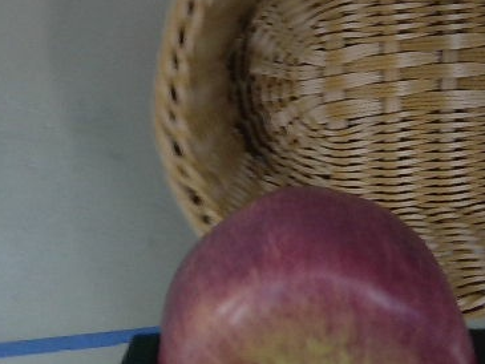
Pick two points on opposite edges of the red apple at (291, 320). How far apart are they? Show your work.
Real size ≈ 6.5 cm
Endpoints: (162, 320), (463, 320)
Size in pixels = 463 - 162 = 301 px
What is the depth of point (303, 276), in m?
0.123
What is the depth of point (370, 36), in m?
0.345
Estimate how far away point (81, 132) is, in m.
0.353
